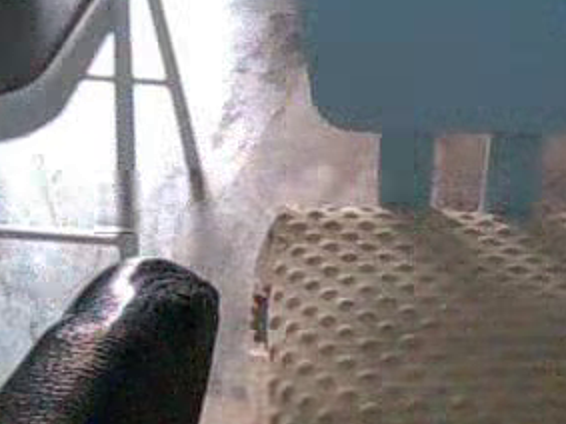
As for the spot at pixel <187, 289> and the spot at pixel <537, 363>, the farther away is the spot at pixel <537, 363>.
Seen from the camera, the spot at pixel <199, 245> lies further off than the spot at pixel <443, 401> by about 26.2 in.
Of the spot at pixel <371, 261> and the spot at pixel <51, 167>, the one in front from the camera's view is the spot at pixel <371, 261>.
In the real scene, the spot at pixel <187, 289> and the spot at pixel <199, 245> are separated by 41.6 in, point to point.
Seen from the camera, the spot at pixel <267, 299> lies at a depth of 23.9 in.
